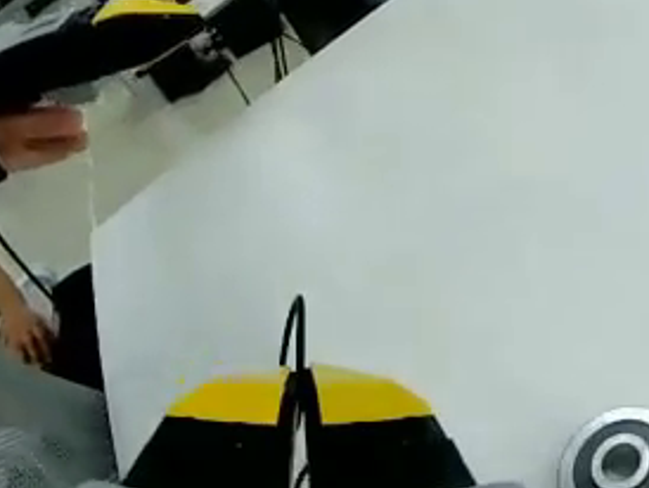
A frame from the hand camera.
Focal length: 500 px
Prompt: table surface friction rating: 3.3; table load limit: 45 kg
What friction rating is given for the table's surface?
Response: The table surface's friction rating is 3.3.

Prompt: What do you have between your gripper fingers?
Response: I'm holding a thin black piece that looks like a bent cable or cord.

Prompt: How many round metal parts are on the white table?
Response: Just one.

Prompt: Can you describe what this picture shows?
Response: A black and yellow gripper is over a white table with a round metal bearing-like part at the lower right, while parts of people and another black and yellow gripper are visible at the left.

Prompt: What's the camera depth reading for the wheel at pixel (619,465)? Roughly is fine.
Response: Looks like 0.13 m.

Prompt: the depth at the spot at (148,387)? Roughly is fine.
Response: About 0.30 m from the camera.

